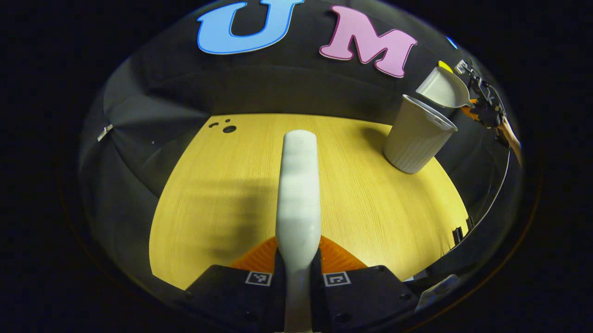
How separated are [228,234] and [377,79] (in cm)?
72.3

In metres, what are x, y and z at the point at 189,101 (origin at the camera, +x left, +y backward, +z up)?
(0.450, -0.438, 0.330)

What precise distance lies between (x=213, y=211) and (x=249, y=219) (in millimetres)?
93

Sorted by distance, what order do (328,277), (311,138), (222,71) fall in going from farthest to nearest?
(222,71), (311,138), (328,277)

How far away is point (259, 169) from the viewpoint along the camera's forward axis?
386 millimetres

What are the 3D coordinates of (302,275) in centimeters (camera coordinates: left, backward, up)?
(-0.5, -8.3, -8.9)

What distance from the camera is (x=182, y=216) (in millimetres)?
264

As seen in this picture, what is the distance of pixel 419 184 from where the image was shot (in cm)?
37.9

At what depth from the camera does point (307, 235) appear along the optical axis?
10.0cm

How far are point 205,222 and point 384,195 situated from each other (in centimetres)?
45.6

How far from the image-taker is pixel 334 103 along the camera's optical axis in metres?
0.536

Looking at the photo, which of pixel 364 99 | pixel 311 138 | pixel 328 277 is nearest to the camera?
pixel 328 277

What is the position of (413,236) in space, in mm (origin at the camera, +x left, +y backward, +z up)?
(-308, -260, -199)

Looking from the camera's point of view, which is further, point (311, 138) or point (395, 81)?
point (395, 81)

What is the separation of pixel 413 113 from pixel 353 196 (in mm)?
316

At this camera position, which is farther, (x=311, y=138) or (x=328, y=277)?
(x=311, y=138)

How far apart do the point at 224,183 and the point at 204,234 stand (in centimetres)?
15.7

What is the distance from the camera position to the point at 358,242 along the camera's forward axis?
265mm

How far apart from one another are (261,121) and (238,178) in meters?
0.309

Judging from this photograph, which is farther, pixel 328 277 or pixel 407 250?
pixel 407 250

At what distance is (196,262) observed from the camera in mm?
196

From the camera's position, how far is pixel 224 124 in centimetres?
53.1

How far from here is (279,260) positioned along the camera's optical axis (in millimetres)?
90
